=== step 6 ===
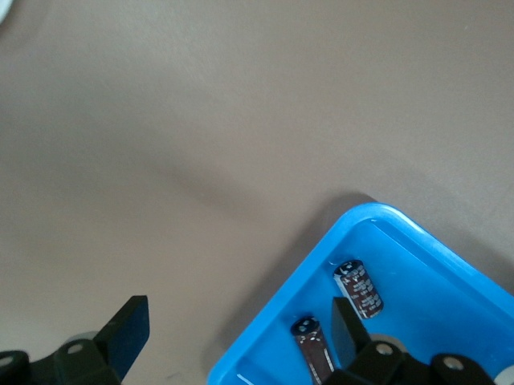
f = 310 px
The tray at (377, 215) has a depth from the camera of 26.2 centimeters.
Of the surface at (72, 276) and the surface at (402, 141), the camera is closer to the surface at (402, 141).
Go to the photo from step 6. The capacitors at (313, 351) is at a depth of 29.2 centimeters.
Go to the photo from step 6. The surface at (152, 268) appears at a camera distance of 32.4 centimeters.
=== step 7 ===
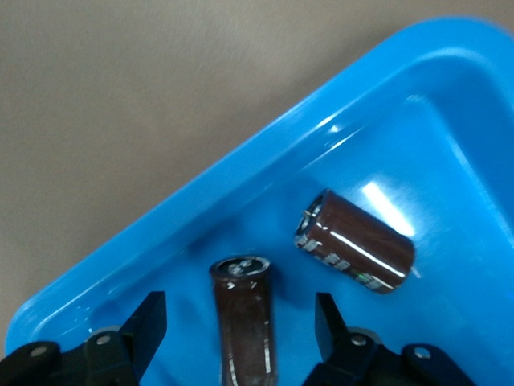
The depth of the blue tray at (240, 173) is 12.3 centimeters.
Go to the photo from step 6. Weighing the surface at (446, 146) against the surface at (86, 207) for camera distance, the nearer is the surface at (446, 146).
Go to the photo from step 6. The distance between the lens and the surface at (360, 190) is 29.1 centimeters.
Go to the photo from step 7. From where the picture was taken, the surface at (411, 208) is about 15.2 centimeters away.
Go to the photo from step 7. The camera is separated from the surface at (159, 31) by 14.9 centimeters.
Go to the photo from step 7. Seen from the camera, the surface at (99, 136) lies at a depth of 15.8 centimeters.
